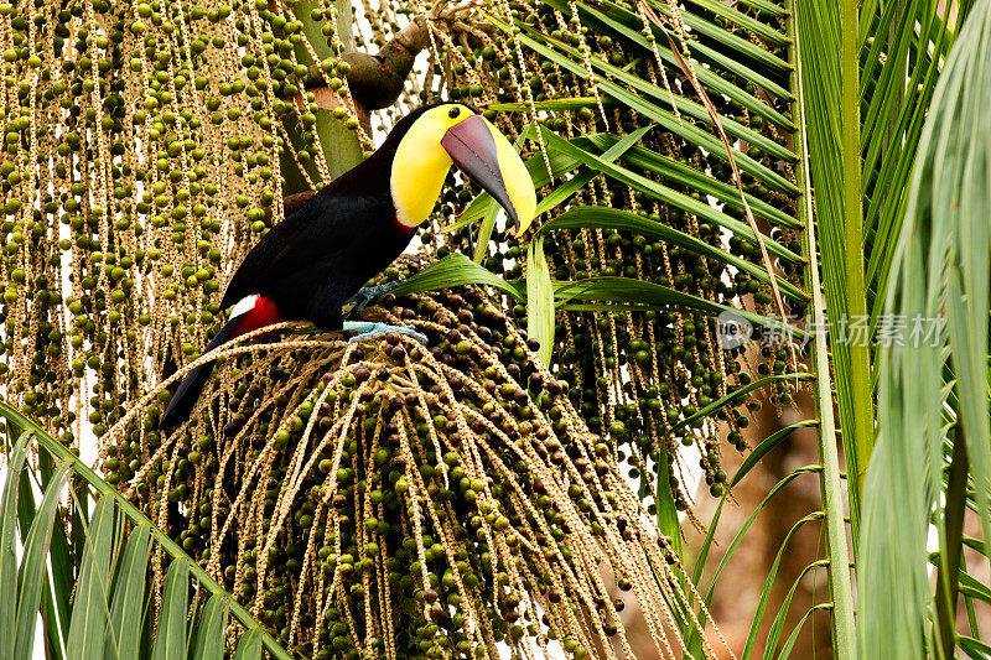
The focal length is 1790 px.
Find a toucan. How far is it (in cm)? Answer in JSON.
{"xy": [363, 229], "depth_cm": 174.6}
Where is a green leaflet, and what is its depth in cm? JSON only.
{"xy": [539, 300], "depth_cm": 165.1}
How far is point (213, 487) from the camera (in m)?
1.61
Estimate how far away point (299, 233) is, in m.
1.71
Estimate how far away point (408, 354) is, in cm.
155.6
